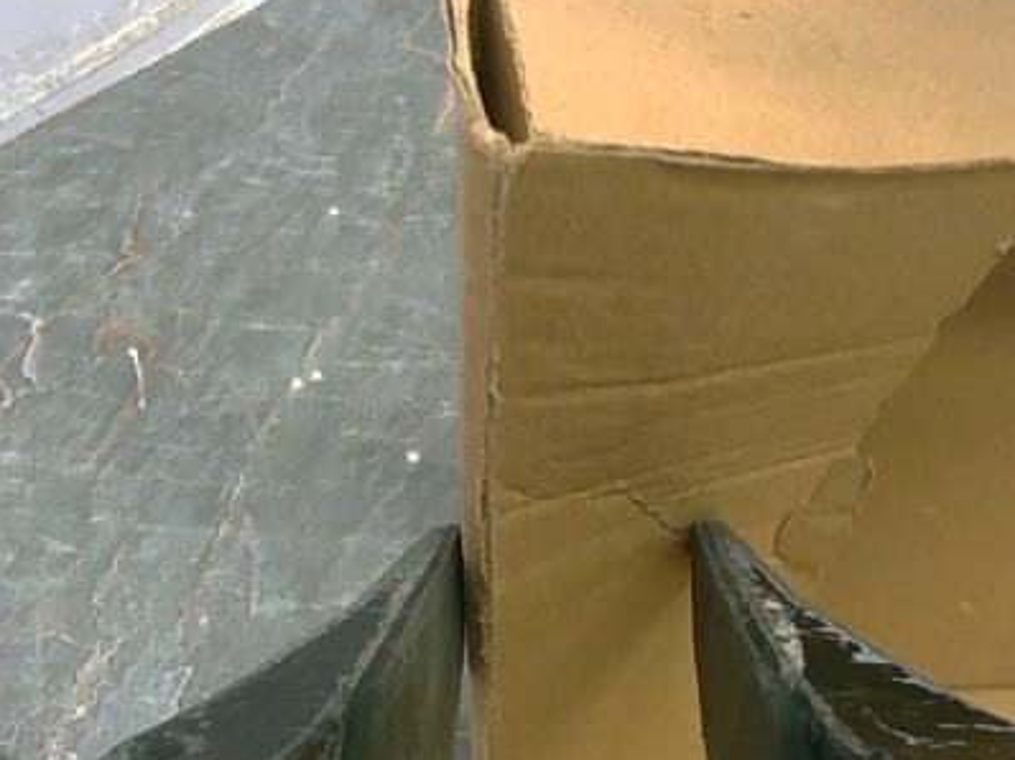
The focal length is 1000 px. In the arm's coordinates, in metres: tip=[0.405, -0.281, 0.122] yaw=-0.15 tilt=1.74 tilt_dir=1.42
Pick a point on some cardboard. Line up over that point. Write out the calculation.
Cardboard: at (694, 317)
Going straight down, the gripper lands at: (566, 545)
Offset right in the image ≈ 0.013 m
Offset up in the image ≈ -0.008 m (as if seen from straight overhead; perspective puts the point's pixel above the landing spot)
Image right, in the arm's axes = (cos(yaw), sin(yaw)) = (cos(-0.15), sin(-0.15)) = (0.989, -0.149)
Image up, in the arm's axes = (-sin(yaw), cos(yaw)) = (0.149, 0.989)
Move = offset right × image right + offset up × image up = 0.013 × (0.989, -0.149) + (-0.008) × (0.149, 0.989) = (0.012, -0.010) m
Target = tip + move = (0.405, -0.281) + (0.012, -0.010) = (0.417, -0.291) m
Distance to move = √(0.012² + (-0.010)²) = 0.016 m
Lined up to begin with (within 0.02 m)? 0.016 < 0.02, so yes
